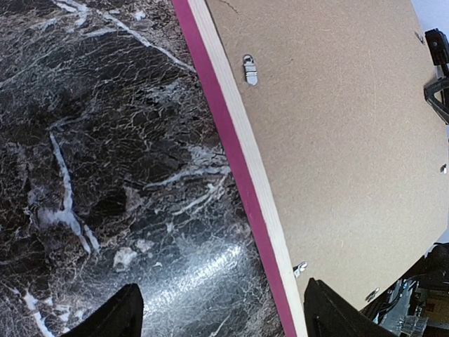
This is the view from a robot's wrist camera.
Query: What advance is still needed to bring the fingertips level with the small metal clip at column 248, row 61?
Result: 120 mm
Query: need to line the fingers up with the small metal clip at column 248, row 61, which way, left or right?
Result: Right
